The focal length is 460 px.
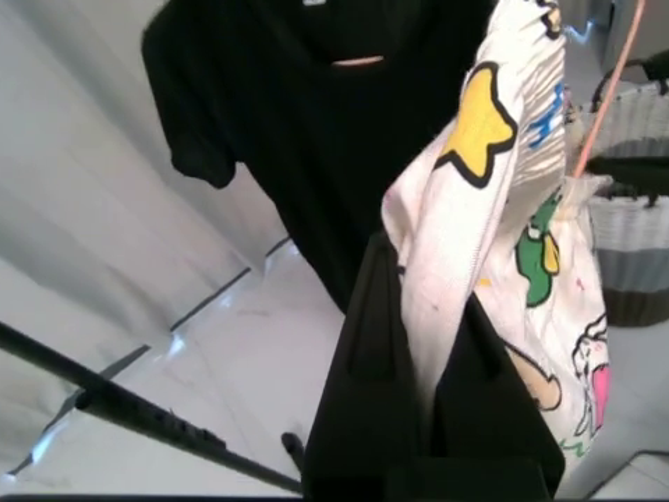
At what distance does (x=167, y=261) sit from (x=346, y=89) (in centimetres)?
119.2

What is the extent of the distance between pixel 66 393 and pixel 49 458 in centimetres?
19.5

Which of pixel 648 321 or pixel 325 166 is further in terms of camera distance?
pixel 648 321

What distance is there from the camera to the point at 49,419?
1530mm

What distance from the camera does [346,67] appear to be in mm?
436

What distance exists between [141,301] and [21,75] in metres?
0.724

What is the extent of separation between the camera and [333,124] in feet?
1.650

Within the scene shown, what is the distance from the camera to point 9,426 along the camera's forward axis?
1.455 metres

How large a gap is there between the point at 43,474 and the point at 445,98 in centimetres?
165.4

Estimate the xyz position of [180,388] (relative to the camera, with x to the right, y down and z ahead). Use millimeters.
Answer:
(-484, 437, 1461)

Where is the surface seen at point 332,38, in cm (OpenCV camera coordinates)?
(-0.1, -19.6, 41.7)

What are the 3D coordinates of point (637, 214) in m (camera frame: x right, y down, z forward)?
(0.532, -0.065, 0.747)

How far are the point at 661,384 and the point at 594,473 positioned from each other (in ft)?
0.847

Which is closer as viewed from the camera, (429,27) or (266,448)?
(429,27)

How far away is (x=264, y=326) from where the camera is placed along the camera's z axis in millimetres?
1482

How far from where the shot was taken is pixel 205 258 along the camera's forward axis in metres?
1.553

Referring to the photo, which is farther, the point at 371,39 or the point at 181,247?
the point at 181,247

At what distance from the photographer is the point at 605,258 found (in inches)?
33.88

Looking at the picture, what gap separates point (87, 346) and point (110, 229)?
0.436m

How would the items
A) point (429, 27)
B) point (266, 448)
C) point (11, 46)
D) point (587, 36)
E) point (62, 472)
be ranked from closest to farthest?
point (429, 27) < point (11, 46) < point (266, 448) < point (62, 472) < point (587, 36)

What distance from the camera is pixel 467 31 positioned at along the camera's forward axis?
14.90 inches

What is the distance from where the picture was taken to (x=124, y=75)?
3.678 feet

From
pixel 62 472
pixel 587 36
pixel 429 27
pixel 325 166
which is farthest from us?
pixel 587 36
